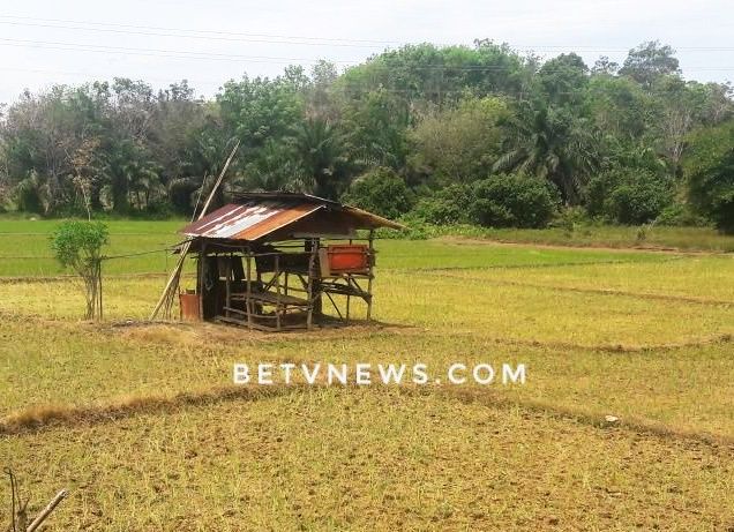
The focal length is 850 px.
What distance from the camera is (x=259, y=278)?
1541cm

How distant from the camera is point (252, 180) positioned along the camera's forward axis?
4378cm

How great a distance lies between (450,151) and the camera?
155ft

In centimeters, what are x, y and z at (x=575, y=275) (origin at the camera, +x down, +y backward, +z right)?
(26, -2369, 580)

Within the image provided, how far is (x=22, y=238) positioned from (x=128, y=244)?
14.1 ft

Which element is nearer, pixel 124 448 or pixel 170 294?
pixel 124 448

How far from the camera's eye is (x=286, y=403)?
8.99 meters

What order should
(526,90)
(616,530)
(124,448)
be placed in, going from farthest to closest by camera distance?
(526,90), (124,448), (616,530)

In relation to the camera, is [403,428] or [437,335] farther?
[437,335]

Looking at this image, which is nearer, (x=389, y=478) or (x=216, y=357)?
(x=389, y=478)

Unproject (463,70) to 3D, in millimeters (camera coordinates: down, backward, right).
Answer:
(-16035, -69938, 7922)

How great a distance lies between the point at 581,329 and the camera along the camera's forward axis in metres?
14.3

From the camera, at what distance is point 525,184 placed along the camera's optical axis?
128 feet

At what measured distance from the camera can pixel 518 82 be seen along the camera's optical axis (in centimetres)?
6881

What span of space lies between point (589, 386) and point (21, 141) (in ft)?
134

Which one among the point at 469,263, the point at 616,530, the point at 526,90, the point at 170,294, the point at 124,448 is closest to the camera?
the point at 616,530

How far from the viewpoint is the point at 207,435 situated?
7.72 m

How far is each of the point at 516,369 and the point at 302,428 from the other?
3.87 m

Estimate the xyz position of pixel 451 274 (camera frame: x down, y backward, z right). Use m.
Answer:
(0.23, -23.91, 2.38)

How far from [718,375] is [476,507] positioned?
6012 mm

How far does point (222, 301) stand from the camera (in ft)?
50.6

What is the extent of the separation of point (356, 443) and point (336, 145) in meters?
38.6

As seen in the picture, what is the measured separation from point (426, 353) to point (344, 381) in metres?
2.27
